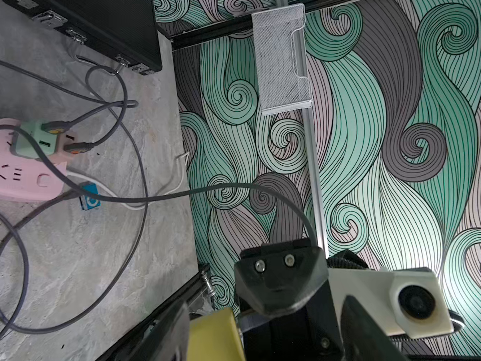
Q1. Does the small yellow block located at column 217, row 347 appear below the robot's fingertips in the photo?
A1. yes

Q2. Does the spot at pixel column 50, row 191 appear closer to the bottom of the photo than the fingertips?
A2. no

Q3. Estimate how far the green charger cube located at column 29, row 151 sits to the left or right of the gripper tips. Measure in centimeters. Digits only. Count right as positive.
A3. -30.5

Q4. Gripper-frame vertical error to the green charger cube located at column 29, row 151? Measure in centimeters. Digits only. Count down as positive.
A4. 3.6

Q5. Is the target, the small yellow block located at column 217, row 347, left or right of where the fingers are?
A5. left

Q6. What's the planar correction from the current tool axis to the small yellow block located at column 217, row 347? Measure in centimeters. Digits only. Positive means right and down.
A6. -2.9, 6.5

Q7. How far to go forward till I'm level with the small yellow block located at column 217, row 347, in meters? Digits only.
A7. 0.020

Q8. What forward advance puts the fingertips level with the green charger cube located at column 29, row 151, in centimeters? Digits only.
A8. 22.5

